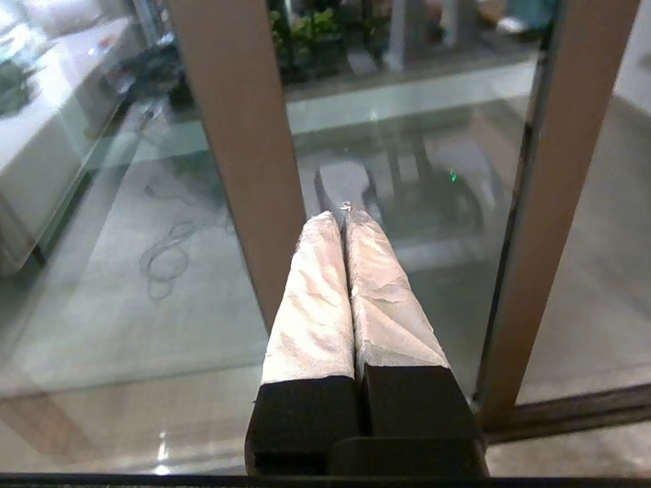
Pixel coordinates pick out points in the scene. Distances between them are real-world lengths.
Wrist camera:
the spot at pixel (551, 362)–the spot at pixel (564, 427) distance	8.2 inches.
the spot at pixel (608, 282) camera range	53.2 inches.
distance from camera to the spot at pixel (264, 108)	14.7 inches.
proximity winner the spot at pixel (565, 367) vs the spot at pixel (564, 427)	The spot at pixel (564, 427).
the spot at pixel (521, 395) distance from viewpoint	45.2 inches.
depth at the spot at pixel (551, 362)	47.4 inches.
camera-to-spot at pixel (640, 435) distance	39.3 inches.
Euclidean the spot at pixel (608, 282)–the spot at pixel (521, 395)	18.9 inches.
